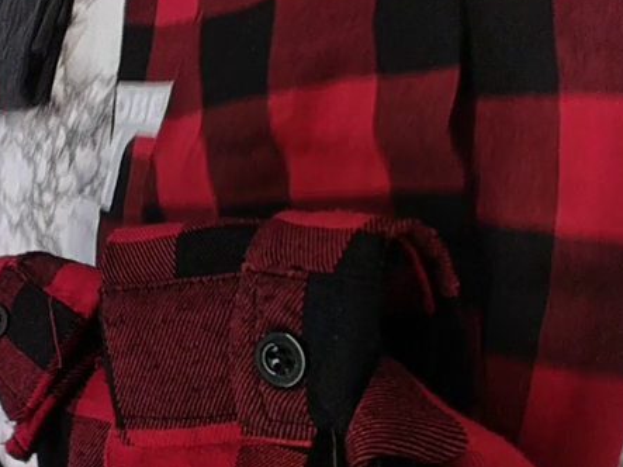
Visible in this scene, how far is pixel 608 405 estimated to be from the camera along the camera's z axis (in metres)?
0.112

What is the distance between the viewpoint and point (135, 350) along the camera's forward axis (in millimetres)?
111

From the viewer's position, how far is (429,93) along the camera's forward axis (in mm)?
133

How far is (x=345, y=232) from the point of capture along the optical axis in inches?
3.95

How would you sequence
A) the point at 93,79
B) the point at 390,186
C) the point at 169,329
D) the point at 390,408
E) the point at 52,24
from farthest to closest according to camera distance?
the point at 52,24, the point at 93,79, the point at 390,186, the point at 169,329, the point at 390,408

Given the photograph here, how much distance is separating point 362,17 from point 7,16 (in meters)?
0.425

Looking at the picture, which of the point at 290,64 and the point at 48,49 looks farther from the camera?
the point at 48,49

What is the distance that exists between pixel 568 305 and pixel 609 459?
0.049m

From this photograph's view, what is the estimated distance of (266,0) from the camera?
16.3 cm

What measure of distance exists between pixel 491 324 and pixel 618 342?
3.7cm

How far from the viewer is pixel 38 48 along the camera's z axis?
0.339 metres

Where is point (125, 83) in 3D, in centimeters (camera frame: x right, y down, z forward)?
(-10.7, -8.4, 25.4)

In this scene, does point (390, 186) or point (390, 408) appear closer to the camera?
point (390, 408)

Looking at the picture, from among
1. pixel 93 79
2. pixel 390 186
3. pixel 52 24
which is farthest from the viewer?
pixel 52 24

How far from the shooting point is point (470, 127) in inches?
5.26

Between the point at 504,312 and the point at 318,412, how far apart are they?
0.215 ft

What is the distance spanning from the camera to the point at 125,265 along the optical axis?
4.67 inches

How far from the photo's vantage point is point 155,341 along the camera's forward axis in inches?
4.35

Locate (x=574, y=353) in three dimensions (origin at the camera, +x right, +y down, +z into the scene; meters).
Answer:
(0.072, 0.034, 0.118)

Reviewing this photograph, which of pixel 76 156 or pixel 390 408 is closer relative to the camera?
pixel 390 408

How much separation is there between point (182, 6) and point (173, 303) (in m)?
0.178

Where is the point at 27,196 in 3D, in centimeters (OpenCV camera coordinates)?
(-25.6, -3.0, 38.6)

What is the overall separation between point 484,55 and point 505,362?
0.090m
